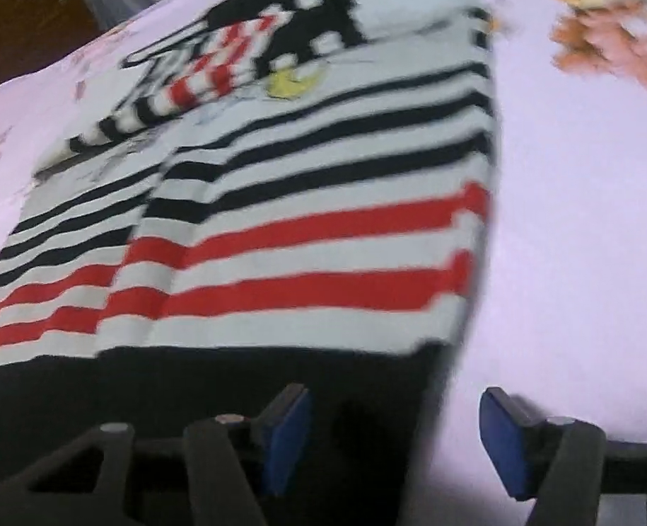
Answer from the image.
Calculate the distance from the surface at x=634, y=166 to the surface at x=373, y=78.
(A) 9 cm
(B) 35 cm
(C) 69 cm
(D) 18 cm
Answer: D
Can you estimate how far the surface at x=315, y=342 is from the surface at x=516, y=247?
(A) 22 cm
(B) 14 cm
(C) 9 cm
(D) 6 cm
Answer: C
As seen in the photo, which lies farther from the camera: the surface at x=373, y=78 or the surface at x=345, y=409?
(A) the surface at x=345, y=409
(B) the surface at x=373, y=78
Answer: B
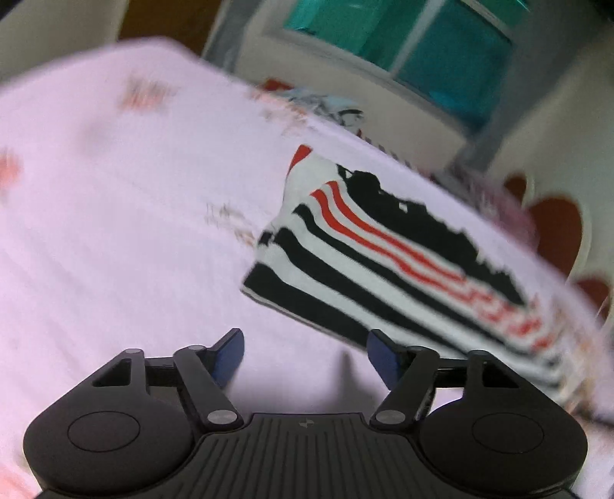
Calculate the distance from the surface at x=427, y=56 to the surface at x=378, y=103.
(A) 88 cm
(B) 53 cm
Answer: B
Can you estimate how far the surface at x=418, y=220 is from the surface at x=237, y=319?
(A) 22 cm
(B) 33 cm
Answer: B
As seen in the photo, which lies farther from the camera: the surface at x=237, y=319 or the surface at x=427, y=56?
(A) the surface at x=237, y=319
(B) the surface at x=427, y=56
Answer: B
